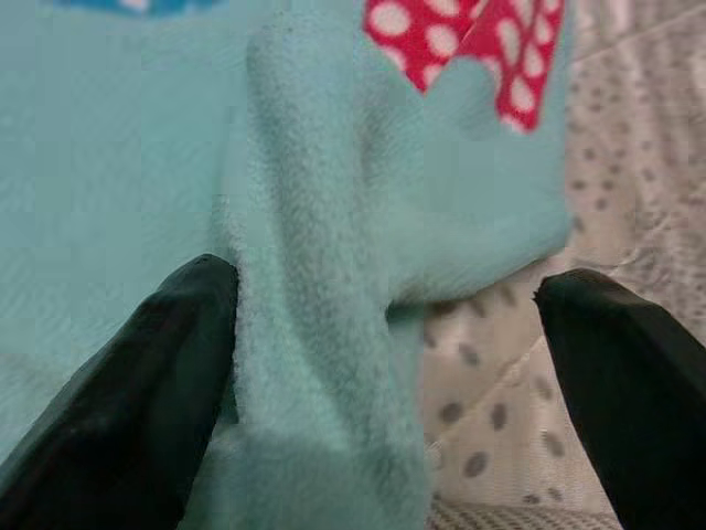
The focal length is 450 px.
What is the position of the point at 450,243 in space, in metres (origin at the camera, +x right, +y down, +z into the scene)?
(0.025, -0.004, 0.115)

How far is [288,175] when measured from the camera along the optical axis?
9.2cm

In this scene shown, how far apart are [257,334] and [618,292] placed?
0.219ft

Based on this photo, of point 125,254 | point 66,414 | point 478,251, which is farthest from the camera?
point 478,251

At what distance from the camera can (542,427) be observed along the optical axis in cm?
12.5

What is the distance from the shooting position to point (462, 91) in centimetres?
15.3

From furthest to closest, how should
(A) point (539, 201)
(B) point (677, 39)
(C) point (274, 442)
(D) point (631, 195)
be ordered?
(B) point (677, 39) → (D) point (631, 195) → (A) point (539, 201) → (C) point (274, 442)

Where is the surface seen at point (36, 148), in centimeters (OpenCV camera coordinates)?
(-7.6, -2.7, 10.9)

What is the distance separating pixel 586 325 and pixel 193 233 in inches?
3.36

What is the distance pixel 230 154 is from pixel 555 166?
0.131 m

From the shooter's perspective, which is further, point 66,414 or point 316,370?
point 316,370

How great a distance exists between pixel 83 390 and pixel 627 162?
221 millimetres

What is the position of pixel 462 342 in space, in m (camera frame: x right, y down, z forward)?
(0.031, 0.023, 0.126)

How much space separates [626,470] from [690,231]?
0.162 m

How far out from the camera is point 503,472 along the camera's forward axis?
4.53 inches

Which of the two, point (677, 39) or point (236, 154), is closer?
point (236, 154)

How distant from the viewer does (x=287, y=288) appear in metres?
0.087

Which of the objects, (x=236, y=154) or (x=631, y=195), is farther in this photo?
(x=631, y=195)

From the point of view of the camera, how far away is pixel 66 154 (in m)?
0.110

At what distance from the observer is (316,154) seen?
9.2cm

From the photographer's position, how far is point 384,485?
7.6cm

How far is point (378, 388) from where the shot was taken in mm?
77

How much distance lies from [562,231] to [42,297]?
0.148 meters
